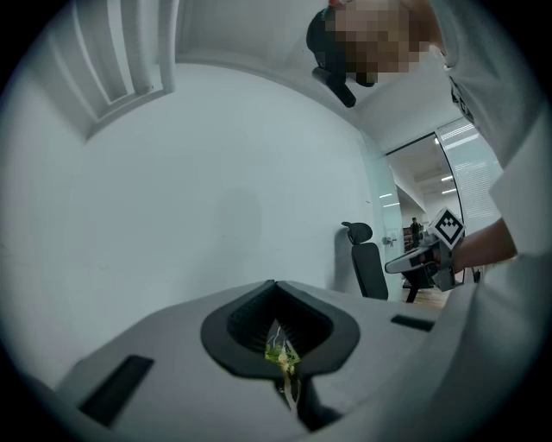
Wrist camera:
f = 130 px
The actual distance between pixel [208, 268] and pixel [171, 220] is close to 0.271 metres.
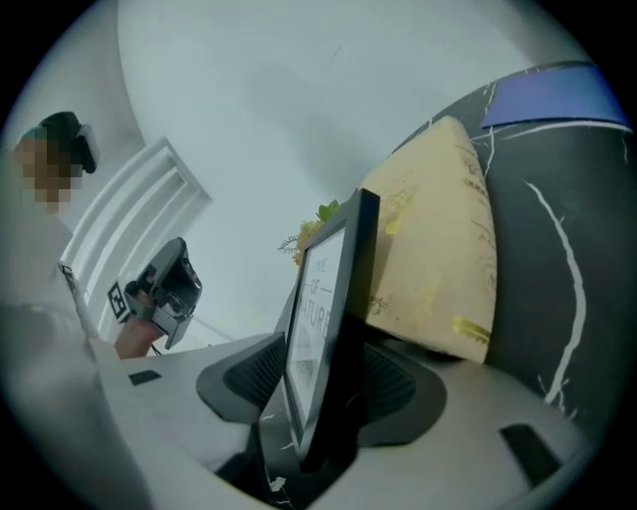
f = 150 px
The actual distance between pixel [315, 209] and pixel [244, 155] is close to 0.457 metres.
